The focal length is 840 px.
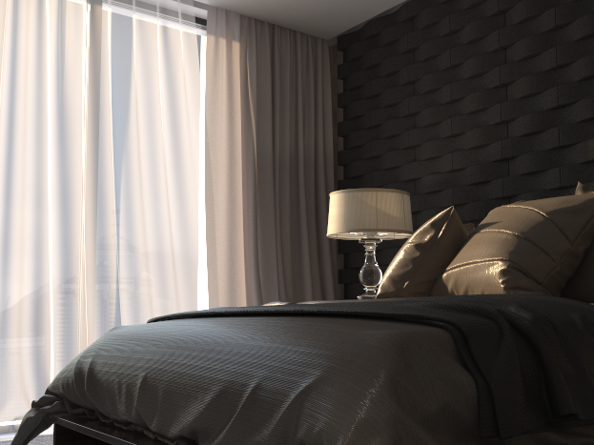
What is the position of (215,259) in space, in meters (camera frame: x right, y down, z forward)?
(-0.49, 0.23, 5.16)

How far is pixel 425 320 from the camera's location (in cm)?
180

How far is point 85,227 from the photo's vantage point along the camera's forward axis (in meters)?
4.74

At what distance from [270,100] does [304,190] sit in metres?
0.62

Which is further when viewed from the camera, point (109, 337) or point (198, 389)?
point (109, 337)

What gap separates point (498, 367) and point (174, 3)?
13.0 feet

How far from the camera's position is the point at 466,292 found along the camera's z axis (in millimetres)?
2915

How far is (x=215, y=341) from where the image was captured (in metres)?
2.16

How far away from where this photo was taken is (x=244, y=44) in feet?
17.8

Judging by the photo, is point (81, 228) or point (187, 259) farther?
point (187, 259)

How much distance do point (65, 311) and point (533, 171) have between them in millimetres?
2546

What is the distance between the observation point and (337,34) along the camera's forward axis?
575cm

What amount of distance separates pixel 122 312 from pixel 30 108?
1197 millimetres

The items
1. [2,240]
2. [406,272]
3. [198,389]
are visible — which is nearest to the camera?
[198,389]

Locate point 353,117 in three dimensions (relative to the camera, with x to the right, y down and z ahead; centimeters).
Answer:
(38, -70, 557)

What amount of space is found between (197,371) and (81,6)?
3.21 m

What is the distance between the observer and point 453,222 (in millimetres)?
3059

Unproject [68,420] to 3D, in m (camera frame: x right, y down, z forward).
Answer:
(-0.74, 0.64, 2.83)

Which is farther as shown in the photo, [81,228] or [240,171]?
[240,171]

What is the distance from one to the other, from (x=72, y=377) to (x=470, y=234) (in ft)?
4.84

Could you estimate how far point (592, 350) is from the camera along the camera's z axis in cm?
187

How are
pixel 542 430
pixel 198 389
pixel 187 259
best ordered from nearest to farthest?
1. pixel 542 430
2. pixel 198 389
3. pixel 187 259

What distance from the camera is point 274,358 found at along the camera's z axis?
185 cm
